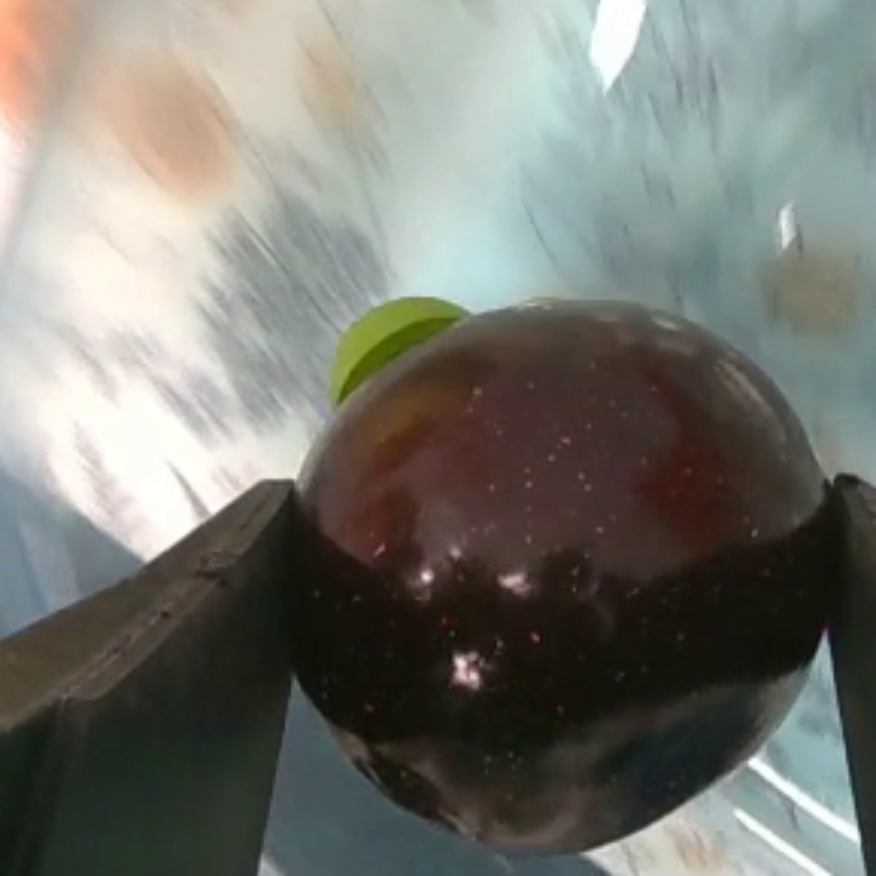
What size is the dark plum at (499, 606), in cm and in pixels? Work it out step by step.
True size ≈ 6.2 cm
Edge pixels: (328, 721), (790, 413)
Size in pixels = √((790 - 328)² + (721 - 413)²) = 555 px
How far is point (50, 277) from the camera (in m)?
0.286
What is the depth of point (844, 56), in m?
0.196
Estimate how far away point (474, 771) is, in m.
0.123
